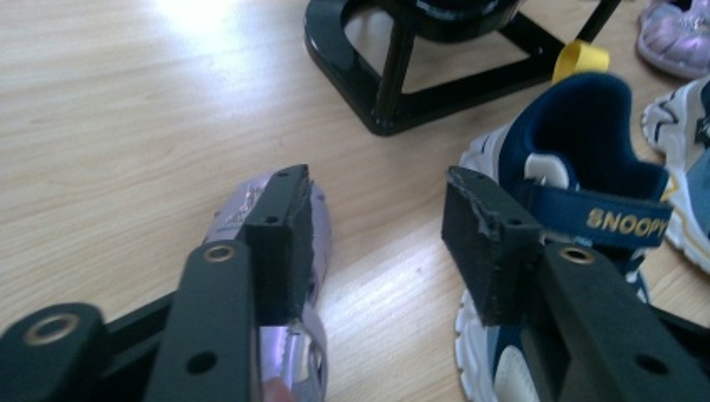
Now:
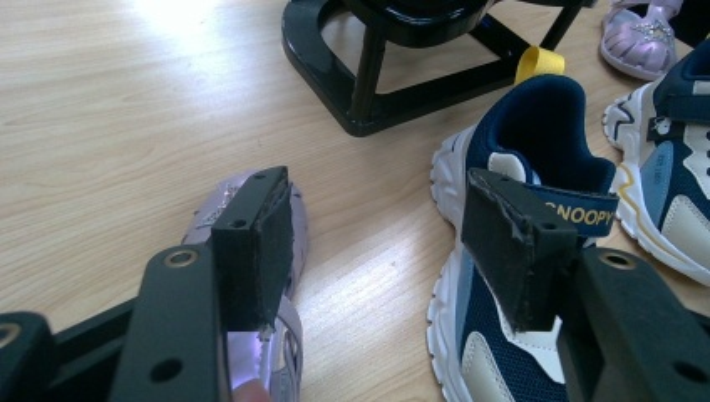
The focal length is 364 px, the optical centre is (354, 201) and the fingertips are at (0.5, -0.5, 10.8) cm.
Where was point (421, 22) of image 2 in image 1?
[451, 18]
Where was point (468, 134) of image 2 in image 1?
[500, 135]
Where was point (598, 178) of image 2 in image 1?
[650, 184]
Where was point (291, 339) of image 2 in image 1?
[315, 351]
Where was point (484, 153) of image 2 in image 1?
[520, 155]
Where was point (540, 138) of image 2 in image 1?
[579, 139]
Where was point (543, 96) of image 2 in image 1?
[584, 94]
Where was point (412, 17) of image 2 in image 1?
[442, 13]
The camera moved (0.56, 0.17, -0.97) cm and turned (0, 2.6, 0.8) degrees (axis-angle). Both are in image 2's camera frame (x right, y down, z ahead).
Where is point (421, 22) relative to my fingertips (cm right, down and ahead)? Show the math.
In image 1: (451, 18)
Lens distortion: small, but the point shifts too little to triangulate reliably
Estimated depth ≈ 23.1 cm
Right of the camera = (x - centre x) · depth / focal length = (421 - 354) · 23.1 / 364 = 4.3 cm
Down from the camera = (y - centre y) · depth / focal length = (22 - 201) · 23.1 / 364 = -11.4 cm
From the fingertips = (right, down, depth) - fingertips = (4.3, -11.4, 23.1) - (0.5, -0.5, 10.8) = (3.8, -10.9, 12.3) cm
Would the fingertips close on that exact spot? no
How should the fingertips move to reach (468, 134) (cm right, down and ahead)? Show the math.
In image 1: (500, 135)
Lens distortion: small, but the point shifts too little to triangulate reliably
Estimated depth ≈ 26.2 cm
Right of the camera = (x - centre x) · depth / focal length = (468 - 354) · 26.2 / 364 = 8.2 cm
Down from the camera = (y - centre y) · depth / focal length = (134 - 201) · 26.2 / 364 = -4.8 cm
From the fingertips = (right, down, depth) - fingertips = (8.2, -4.8, 26.2) - (0.5, -0.5, 10.8) = (7.7, -4.3, 15.4) cm
Would the fingertips close on that exact spot? no
